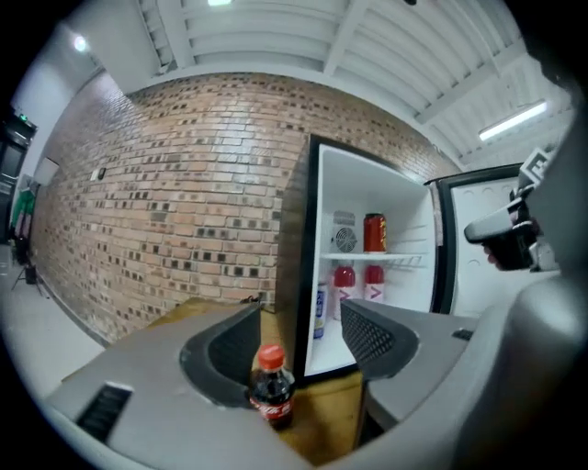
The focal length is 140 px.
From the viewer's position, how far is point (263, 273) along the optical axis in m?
0.67

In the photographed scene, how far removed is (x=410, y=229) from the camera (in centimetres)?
37.3

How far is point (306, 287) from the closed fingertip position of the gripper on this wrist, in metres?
0.09

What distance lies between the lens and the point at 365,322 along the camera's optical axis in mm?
64

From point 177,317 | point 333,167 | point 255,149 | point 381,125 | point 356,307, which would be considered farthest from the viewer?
point 381,125

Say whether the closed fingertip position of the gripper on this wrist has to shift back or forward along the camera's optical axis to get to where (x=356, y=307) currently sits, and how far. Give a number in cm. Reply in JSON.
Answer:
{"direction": "back", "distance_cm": 3.4}

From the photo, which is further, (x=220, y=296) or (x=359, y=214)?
(x=220, y=296)

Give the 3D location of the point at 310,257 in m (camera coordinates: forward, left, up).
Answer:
(0.205, -0.022, -0.037)

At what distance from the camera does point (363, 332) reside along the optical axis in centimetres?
6.4

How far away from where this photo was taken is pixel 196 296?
0.59 m

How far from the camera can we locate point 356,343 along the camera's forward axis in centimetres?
7.0

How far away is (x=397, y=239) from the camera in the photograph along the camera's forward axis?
421 millimetres

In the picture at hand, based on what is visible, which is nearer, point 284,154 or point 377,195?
point 377,195

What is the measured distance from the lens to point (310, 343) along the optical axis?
0.19 metres

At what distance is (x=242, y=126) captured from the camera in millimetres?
706

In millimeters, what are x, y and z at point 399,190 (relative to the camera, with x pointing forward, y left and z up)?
(339, -301, 125)

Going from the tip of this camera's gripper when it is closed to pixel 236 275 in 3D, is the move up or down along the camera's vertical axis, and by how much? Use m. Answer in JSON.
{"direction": "down", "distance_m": 0.160}

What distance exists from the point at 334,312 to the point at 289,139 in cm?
92.2

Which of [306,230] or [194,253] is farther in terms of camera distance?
[194,253]

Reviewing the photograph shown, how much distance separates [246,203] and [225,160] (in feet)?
0.96

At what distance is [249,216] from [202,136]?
2.002 ft

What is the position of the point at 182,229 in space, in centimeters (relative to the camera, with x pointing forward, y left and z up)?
(60.7, 59.3, 2.2)

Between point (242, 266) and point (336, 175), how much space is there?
588 mm

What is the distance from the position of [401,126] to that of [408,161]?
0.48 meters

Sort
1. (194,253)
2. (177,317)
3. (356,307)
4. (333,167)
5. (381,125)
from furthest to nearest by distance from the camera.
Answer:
1. (381,125)
2. (194,253)
3. (177,317)
4. (333,167)
5. (356,307)

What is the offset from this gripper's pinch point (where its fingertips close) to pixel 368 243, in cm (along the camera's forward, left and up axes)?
(23.8, -18.9, 2.5)

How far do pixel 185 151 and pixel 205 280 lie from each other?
0.76 meters
